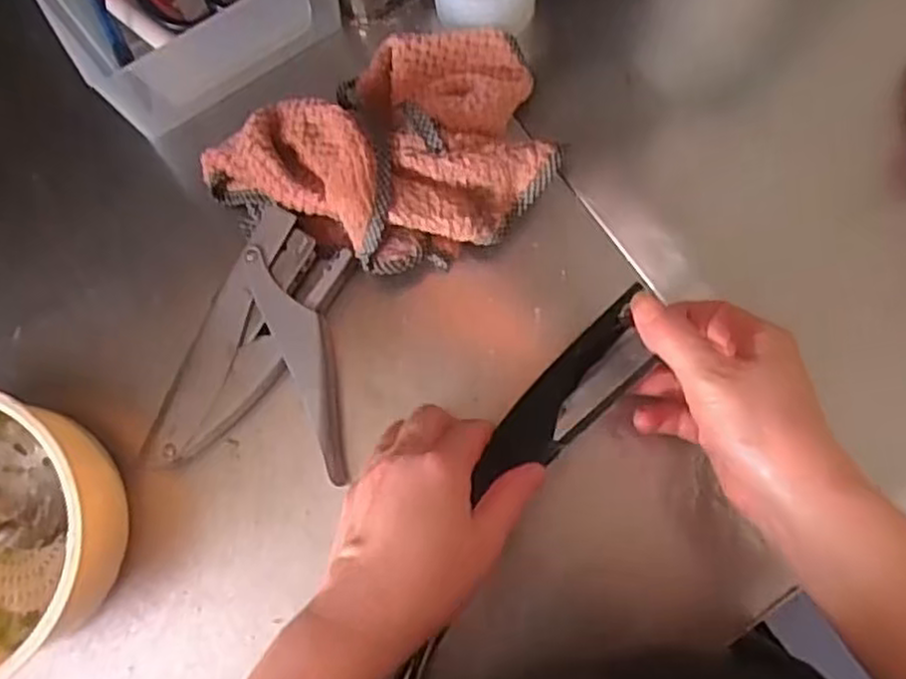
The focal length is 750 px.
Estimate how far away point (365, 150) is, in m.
0.376
